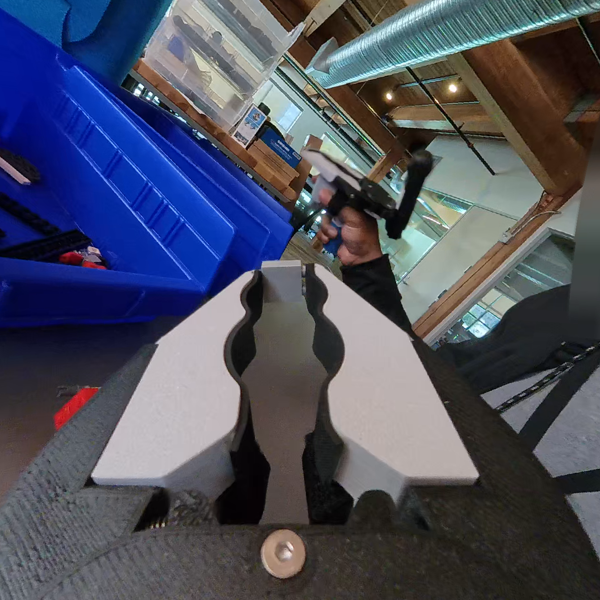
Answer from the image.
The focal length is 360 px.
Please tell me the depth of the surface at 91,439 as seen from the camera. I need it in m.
0.067 meters, roughly.
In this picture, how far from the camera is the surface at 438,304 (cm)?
443.1 centimeters.
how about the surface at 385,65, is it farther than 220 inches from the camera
no
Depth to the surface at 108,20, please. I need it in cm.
That's 41.2 centimeters.
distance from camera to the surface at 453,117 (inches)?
Looks like 202.4 inches.
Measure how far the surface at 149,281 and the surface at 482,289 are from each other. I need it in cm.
About 449.1 centimeters apart.
